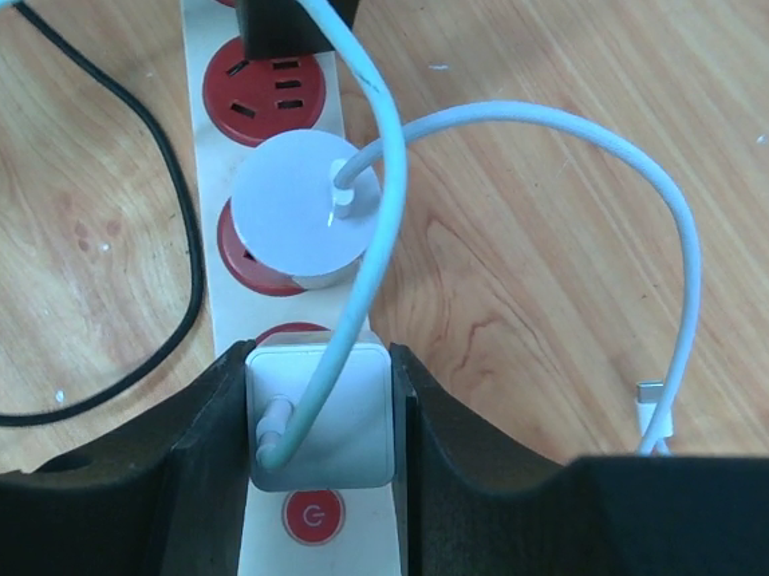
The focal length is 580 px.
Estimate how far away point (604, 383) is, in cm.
20.2
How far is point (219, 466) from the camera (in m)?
0.10
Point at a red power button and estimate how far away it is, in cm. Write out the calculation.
Pixel: (315, 508)
Edges: (283, 518), (342, 518)
Size in pixels = 342 - 283 = 59 px
Real size ≈ 1.6 cm
Depth = focal length × real size / size in pixels = 580 × 1.6 / 59 = 15.7 cm
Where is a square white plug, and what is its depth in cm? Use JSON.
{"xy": [342, 460], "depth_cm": 12.3}
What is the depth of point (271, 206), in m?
0.13
